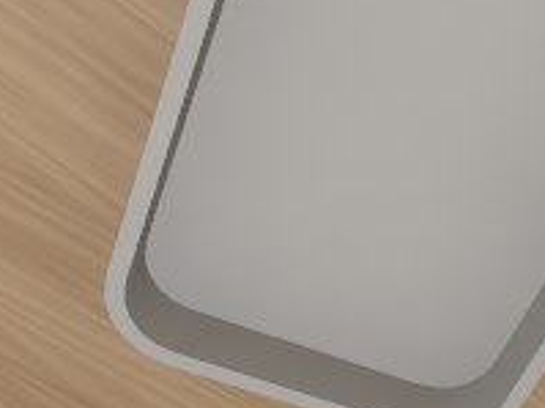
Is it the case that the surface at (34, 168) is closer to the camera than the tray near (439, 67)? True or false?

false

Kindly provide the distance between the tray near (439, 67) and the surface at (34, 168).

10.4 cm

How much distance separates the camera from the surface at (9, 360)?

25.7 cm

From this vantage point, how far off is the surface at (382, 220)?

21.3 cm

